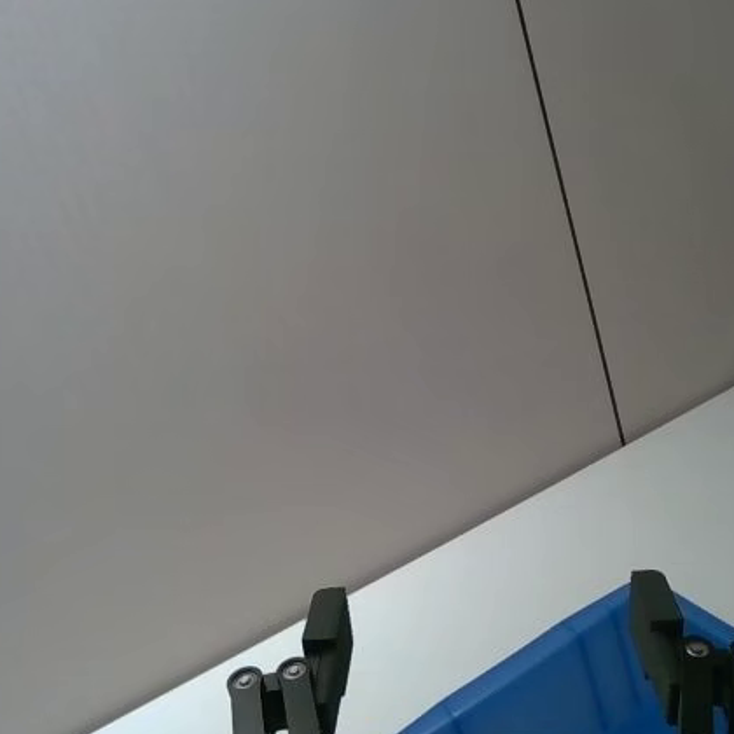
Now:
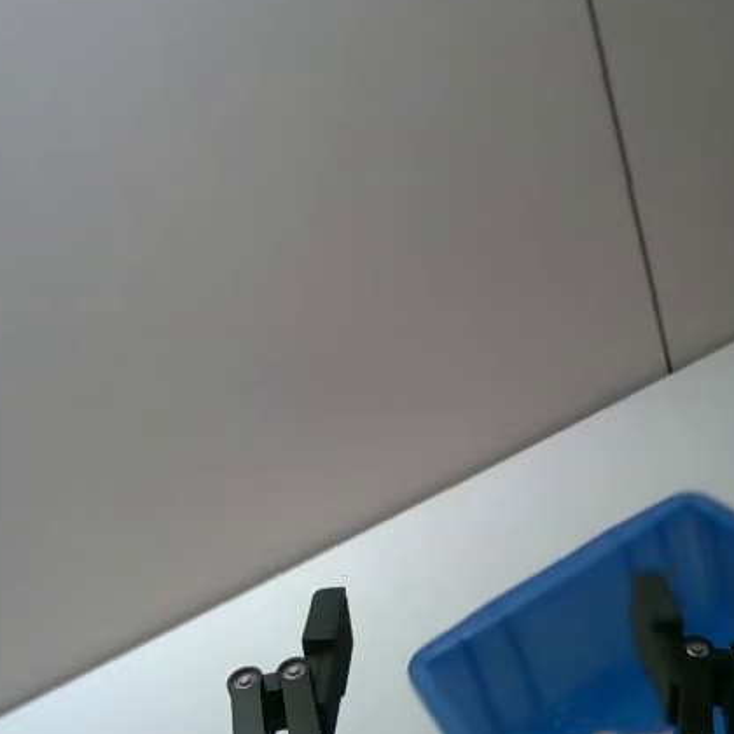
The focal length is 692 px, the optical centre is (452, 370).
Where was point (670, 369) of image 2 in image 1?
[623, 441]
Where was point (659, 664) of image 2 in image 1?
on the gripper
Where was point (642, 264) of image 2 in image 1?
[594, 337]
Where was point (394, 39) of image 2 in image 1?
[349, 117]
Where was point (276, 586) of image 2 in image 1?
[217, 675]
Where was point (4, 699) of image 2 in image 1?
out of view
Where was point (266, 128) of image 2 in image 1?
[218, 201]
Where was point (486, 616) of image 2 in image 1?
[437, 718]
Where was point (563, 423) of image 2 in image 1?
[517, 496]
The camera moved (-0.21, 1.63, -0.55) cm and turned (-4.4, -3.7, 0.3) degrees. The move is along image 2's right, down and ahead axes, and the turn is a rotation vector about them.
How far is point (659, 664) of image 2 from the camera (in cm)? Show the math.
In image 1: it moves with the camera, so can't triangulate
Depth by eye ≈ 15.8 cm
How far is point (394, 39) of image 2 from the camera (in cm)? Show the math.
In image 1: (349, 117)
Lens distortion: small
With the camera's turn undone = (349, 117) rotated by (4.4, 3.7, -0.3) degrees = (390, 58)
Shift in y = 58 - 39 = 19 px
Pixels from centre = 58 - 370 = -312 px
Depth = (focal length * move down - pixels from centre * move ahead) / shift = (692 * 1.63 - (-312) * (-0.55)) / 19 = (1127.96 - 171.6) / 19 = 956.36 / 19 = 50.3 cm
